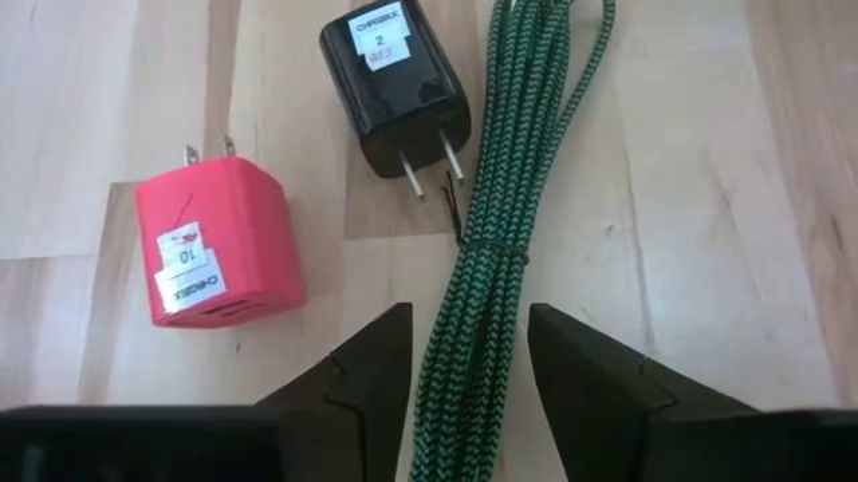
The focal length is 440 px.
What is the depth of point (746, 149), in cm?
13.2
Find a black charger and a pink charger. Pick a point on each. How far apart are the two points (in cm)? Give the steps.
Black charger: pixel (396, 83), depth: about 11.6 cm
Pink charger: pixel (215, 241), depth: about 11.0 cm
Difference across the image: about 6.2 cm
Depth difference = 11.6 - 11.0 = 0.6 cm
Distance = sqrt(difference across the image^2 + depth difference^2) = sqrt(6.2^2 + 0.6^2) = 6.2 cm
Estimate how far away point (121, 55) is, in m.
0.170
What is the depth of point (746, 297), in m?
0.122
